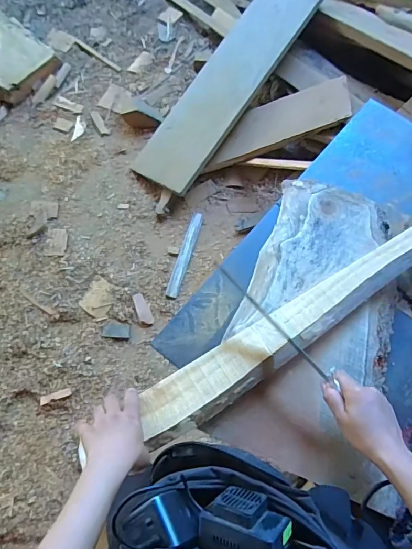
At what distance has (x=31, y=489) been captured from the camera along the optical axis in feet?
3.802

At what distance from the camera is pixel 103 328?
135.2 centimetres

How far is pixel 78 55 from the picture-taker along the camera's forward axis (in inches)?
72.85

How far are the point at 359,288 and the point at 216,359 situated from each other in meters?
0.232

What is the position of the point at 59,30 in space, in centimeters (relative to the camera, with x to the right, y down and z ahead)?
(-67.4, -112.5, 191.8)

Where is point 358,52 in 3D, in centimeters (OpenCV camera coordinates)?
(59.3, -86.2, 156.6)

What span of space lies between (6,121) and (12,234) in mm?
554

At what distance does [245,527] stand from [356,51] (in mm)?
1730

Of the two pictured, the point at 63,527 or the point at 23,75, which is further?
the point at 23,75

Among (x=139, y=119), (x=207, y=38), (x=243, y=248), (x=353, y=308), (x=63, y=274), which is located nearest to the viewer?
(x=353, y=308)

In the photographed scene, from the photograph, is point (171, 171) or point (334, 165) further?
point (171, 171)

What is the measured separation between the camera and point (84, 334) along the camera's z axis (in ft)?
4.399

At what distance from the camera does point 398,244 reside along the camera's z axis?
2.000 feet

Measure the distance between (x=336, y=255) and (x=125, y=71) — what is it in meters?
1.596

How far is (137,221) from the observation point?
153.1 cm

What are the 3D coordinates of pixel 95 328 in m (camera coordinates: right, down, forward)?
(-0.367, 0.182, 1.351)

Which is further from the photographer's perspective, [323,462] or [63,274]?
[63,274]

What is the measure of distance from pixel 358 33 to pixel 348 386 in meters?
1.547

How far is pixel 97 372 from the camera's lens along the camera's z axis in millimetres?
1298

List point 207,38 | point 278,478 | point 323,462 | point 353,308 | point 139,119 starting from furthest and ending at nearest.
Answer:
point 207,38
point 139,119
point 353,308
point 323,462
point 278,478

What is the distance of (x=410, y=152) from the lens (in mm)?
755

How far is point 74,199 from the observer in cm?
155.6

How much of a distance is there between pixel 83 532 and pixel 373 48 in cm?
176.0
